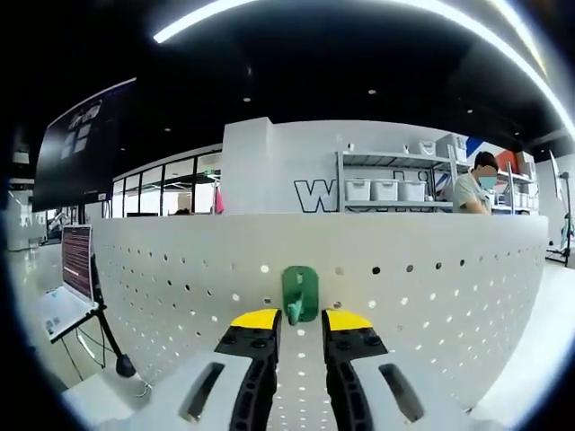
Q: Can you tell how far the white pegboard @ 431,304 is from the camera (inches)?
A: About 4.3 inches.
Q: What is the depth value of the green hook @ 299,293 (inches)?
A: 4.8 inches, roughly.
Q: Tell me how far it is between the green hook @ 299,293 and the white pegboard @ 431,304. I need it in inches.
A: That's roughly 4.1 inches.
Q: Please tell me whether the spot at 275,257 or the spot at 372,339 is farther from the camera.
A: The spot at 275,257 is the more distant one.
